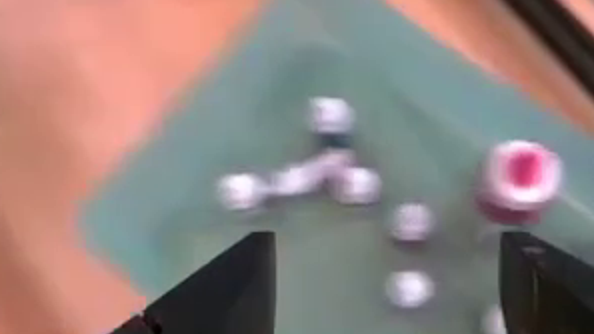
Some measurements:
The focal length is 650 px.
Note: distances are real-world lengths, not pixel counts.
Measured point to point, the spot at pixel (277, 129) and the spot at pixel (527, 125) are fifteen centimetres apart.
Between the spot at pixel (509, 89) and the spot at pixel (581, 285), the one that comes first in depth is the spot at pixel (581, 285).
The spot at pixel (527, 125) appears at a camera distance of thirty-seven centimetres.
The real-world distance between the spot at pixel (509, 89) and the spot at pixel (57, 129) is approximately twenty-seven centimetres.
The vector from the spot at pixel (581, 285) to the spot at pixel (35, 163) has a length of thirty-seven centimetres.
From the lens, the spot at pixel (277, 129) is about thirty-nine centimetres away.
